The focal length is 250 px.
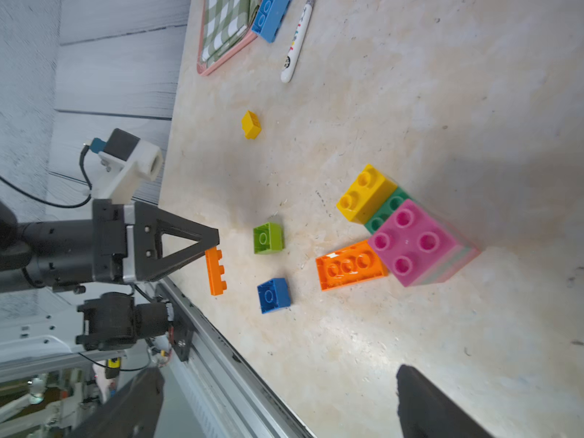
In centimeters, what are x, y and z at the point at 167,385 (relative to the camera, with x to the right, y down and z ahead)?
(-24.2, 30.0, 44.7)

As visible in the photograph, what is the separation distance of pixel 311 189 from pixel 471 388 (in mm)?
202

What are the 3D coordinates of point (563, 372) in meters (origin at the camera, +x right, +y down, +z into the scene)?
(0.148, 0.078, 0.138)

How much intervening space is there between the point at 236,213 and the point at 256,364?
19.7 centimetres

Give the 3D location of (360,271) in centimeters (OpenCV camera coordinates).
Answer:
(5.9, 4.3, 21.7)

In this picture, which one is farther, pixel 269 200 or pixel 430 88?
pixel 269 200

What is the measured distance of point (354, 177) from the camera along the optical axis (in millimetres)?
243

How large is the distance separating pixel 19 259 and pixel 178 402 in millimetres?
355

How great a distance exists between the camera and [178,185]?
0.540m

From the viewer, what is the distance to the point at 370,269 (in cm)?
21.1

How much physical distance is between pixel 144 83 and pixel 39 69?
0.197 meters

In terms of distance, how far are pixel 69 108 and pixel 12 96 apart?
0.092m

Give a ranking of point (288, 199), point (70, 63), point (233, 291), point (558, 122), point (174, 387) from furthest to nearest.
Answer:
point (70, 63)
point (174, 387)
point (233, 291)
point (288, 199)
point (558, 122)

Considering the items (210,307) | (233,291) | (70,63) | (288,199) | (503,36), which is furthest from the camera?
(70,63)

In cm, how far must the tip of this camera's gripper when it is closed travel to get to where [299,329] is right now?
18.3

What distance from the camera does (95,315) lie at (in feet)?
1.216

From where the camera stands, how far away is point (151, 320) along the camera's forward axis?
43.3 cm

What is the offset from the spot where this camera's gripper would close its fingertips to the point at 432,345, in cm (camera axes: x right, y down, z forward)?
(10.6, 3.1, 8.8)

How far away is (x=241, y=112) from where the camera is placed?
0.395m

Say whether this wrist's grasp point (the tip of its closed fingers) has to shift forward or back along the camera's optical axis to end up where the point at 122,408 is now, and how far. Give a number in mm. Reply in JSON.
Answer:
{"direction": "back", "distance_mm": 26}

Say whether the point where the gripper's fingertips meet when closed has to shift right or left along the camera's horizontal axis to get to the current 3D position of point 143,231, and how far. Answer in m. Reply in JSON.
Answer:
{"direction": "left", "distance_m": 0.130}

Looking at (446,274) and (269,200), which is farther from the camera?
(269,200)

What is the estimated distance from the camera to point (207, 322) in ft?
1.357

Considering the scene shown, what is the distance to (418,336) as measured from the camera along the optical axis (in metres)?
0.187

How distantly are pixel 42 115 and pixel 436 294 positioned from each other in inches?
31.22

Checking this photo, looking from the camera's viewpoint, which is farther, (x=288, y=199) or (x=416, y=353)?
(x=288, y=199)

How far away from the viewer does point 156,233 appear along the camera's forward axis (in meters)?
0.227
